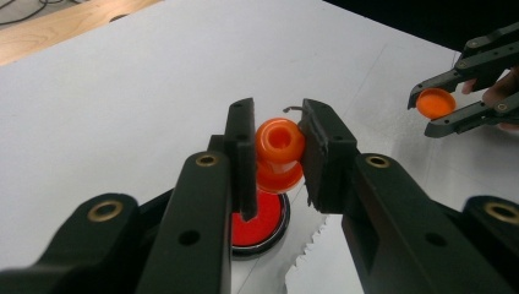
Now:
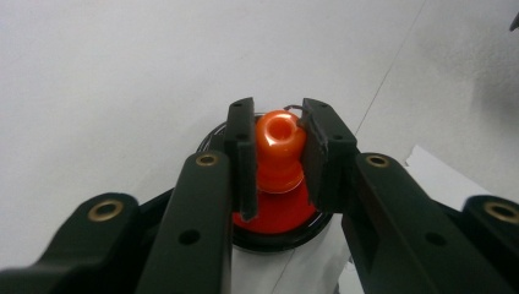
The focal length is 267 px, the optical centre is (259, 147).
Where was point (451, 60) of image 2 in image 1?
[379, 126]
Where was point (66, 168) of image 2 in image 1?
hidden
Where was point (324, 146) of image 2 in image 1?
on the gripper
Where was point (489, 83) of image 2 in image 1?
[403, 144]
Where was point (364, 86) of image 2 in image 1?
hidden
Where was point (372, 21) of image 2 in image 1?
[325, 95]
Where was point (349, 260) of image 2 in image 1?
[295, 264]
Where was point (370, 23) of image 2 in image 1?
[323, 97]
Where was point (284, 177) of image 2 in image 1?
moved
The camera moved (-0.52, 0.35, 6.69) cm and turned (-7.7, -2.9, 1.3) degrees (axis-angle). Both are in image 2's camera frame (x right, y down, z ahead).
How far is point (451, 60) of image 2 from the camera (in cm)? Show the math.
Match in image 1: (379, 126)
Lens distortion: small
With the camera's turn undone = (379, 126) rotated by (7.7, 2.9, -1.3) degrees = (397, 85)
Parallax in x = 397 − 451 = -54 px
Pixels from centre = 397 − 259 = 138 px
Depth = (focal length × move right − pixels from centre × move ahead) / parallax = (267 × (-0.52) − 138 × 6.69) / (-54) = (-138.84 − 923.22) / (-54) = -1062.06 / (-54) = 19.7 cm
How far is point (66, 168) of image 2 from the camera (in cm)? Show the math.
Match in image 1: hidden, so can't triangulate
Depth by eye ≈ 12.7 cm
